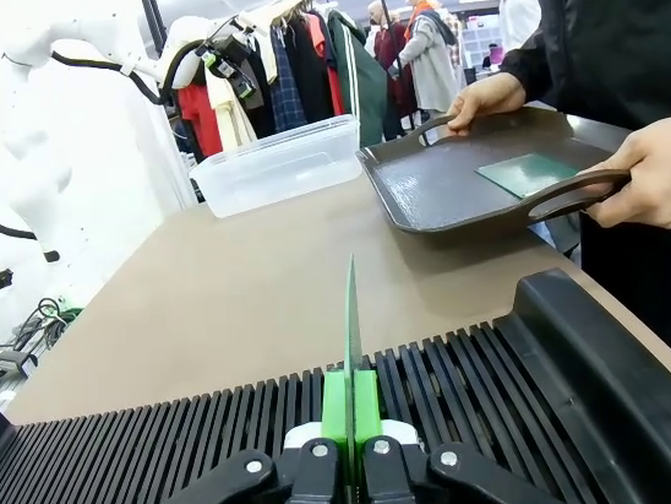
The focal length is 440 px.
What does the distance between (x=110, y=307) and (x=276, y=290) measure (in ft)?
0.875

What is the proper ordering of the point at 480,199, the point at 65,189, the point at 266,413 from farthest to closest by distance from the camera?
the point at 65,189
the point at 480,199
the point at 266,413

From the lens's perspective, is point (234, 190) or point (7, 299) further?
point (7, 299)

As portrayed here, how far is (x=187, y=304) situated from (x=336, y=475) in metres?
0.407

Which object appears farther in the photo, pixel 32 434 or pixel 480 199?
pixel 480 199

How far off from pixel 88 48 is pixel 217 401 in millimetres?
1041

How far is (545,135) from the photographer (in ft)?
1.718

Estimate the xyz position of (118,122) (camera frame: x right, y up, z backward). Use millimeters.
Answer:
(-972, 590, -1768)

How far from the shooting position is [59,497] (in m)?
0.206

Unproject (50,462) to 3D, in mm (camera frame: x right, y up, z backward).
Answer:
(-200, -143, -238)

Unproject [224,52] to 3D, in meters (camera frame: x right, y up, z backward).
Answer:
(-0.225, 0.407, -0.820)

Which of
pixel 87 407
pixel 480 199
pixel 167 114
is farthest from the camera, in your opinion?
pixel 167 114

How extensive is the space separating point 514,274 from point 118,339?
0.400 metres

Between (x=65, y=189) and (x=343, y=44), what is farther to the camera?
(x=343, y=44)

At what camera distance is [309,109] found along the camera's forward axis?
74.20 inches

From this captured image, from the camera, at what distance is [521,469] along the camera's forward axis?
165 mm

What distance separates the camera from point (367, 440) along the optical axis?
4.24 inches

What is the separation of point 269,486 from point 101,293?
2.045 ft

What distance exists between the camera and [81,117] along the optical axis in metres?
1.735

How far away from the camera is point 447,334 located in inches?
10.64

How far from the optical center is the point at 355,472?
11.0cm

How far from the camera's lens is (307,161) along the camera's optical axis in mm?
764

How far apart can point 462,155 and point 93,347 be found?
0.509m
